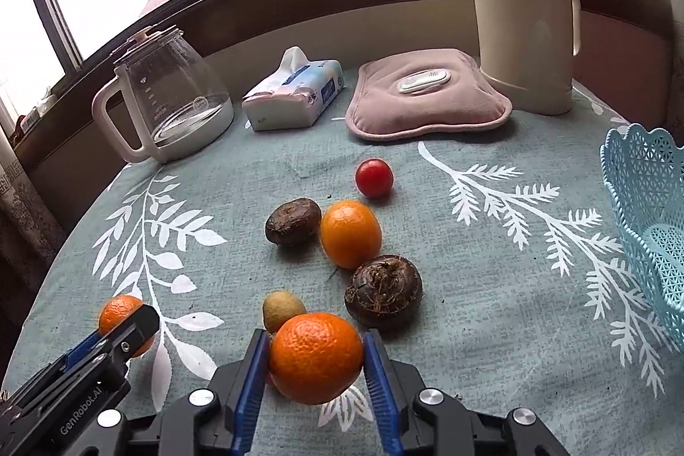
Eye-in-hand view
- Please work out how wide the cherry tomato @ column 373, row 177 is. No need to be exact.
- 3 cm.
